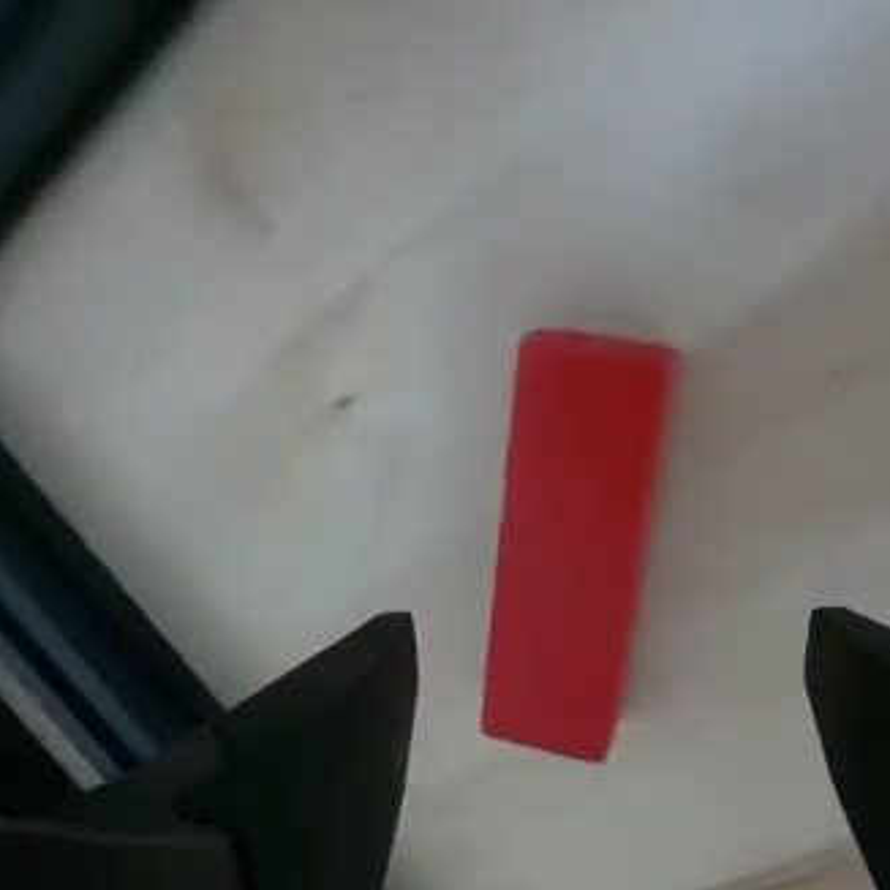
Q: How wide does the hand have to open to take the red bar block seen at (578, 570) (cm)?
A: About 2.6 centimeters
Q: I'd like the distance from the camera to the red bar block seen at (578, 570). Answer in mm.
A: About 152 millimeters
